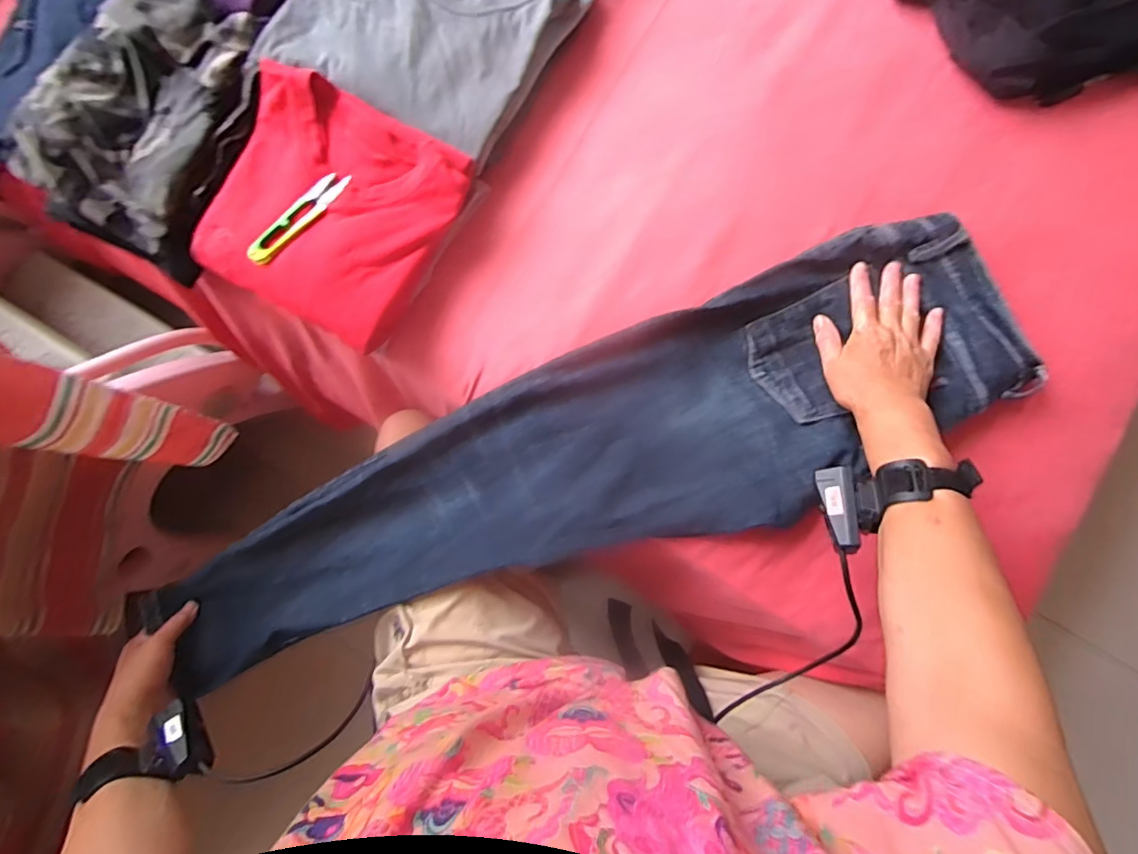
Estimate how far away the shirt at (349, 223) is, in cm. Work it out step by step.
Edges: (260, 69), (473, 184)
True size ≈ 24.1 cm
Apparent size = √((473 - 260)² + (184 - 69)²) = 242 px
Focal length ≈ 510 px
Depth = focal length · true size / apparent size = 510 · 24.1 / 242 = 50.8 cm
